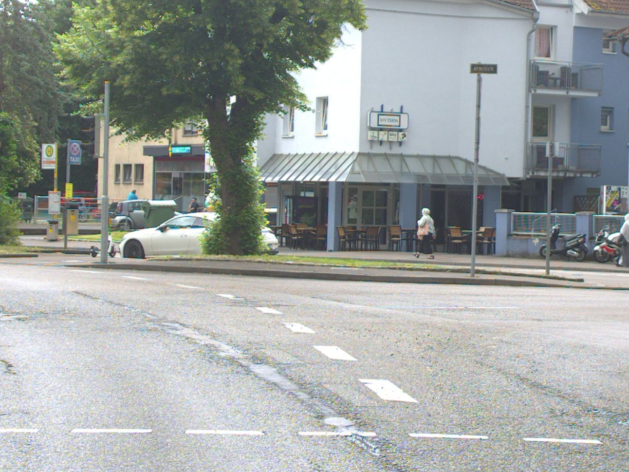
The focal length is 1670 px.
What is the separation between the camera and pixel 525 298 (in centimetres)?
2795

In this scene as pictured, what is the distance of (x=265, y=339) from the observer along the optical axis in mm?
17512

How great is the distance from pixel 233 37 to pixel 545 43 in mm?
23238

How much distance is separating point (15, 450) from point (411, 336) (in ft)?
30.3

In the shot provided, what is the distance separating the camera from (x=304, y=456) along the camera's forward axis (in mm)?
9669

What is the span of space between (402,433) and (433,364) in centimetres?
487

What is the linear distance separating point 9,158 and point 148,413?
3424 centimetres

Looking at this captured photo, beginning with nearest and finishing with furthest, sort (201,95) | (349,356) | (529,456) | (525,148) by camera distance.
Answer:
(529,456) < (349,356) < (201,95) < (525,148)

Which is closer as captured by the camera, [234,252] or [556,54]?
[234,252]

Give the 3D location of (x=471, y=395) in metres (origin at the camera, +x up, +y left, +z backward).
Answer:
(-1.25, -1.24, -13.19)

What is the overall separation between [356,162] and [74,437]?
4646 centimetres

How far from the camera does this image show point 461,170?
5781 cm

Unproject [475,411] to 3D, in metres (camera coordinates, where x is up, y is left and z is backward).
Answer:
(-1.25, -1.16, -11.95)

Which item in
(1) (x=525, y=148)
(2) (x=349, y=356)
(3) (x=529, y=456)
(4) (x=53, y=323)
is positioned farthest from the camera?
(1) (x=525, y=148)

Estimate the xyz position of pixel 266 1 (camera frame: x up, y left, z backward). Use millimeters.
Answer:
(5123, 1070, -36679)

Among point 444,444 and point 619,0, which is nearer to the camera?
point 444,444

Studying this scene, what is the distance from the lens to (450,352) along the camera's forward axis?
16.8m

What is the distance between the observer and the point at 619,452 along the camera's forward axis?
10.3 meters

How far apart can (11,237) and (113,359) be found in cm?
3079

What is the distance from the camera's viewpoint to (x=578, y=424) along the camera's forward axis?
11544mm

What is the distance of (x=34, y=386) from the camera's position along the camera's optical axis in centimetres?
1286

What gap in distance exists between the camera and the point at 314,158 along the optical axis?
6000cm

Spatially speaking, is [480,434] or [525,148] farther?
[525,148]
